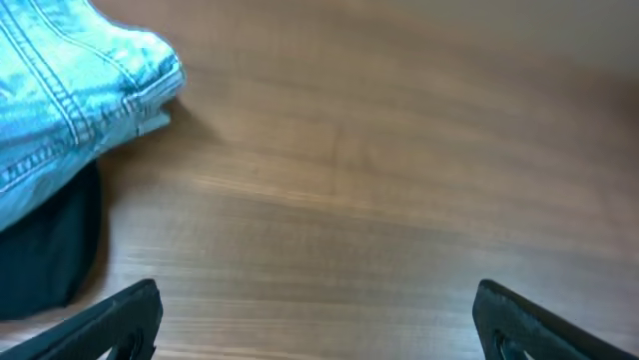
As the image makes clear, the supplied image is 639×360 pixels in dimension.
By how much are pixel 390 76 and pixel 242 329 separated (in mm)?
341

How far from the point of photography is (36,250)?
0.198 meters

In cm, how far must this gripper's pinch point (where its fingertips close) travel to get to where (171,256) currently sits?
18.8

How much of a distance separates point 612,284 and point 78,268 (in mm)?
500

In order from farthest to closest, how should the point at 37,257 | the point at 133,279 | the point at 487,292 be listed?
the point at 133,279 > the point at 37,257 > the point at 487,292

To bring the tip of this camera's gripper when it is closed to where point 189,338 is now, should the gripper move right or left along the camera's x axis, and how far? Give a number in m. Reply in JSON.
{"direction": "left", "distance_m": 0.089}

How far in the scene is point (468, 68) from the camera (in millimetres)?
479

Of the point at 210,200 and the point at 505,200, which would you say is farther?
the point at 505,200

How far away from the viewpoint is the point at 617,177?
44.8 cm

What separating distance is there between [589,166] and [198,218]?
508mm

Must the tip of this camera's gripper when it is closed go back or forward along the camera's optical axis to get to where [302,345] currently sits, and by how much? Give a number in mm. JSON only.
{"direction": "forward", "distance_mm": 144}

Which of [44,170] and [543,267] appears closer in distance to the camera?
[44,170]

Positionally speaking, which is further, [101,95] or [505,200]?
[505,200]

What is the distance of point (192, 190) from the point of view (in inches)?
10.80

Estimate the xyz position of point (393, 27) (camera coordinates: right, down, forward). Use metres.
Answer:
(0.110, -0.227, 0.478)

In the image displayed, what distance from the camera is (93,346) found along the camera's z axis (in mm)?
68

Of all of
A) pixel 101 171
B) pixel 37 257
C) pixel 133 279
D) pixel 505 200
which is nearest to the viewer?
pixel 37 257

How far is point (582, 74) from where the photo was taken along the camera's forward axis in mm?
569

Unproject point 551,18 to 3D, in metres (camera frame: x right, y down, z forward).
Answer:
(0.379, -0.264, 0.523)

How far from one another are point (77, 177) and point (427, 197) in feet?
1.006

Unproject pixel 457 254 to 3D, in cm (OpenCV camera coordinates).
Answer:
(13.5, 7.2, 31.5)

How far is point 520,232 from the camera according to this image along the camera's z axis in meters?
0.350

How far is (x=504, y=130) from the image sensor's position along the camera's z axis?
430 mm

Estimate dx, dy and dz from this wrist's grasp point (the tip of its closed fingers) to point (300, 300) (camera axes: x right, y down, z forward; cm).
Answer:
(-1.4, 6.0, 15.9)

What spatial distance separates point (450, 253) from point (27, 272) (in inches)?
12.85

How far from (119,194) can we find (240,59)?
0.196 m

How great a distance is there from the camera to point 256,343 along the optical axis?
0.760 feet
